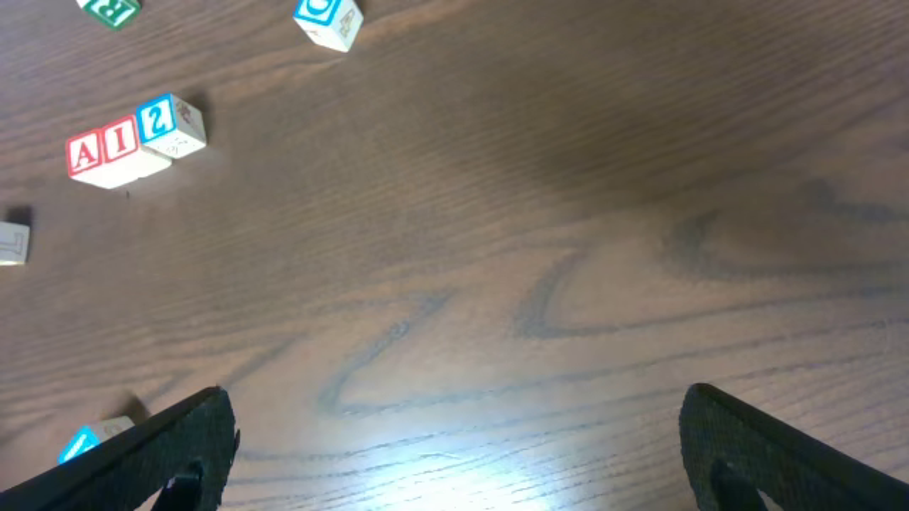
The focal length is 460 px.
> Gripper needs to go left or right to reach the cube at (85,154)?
left
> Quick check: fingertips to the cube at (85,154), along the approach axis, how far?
24.6 cm
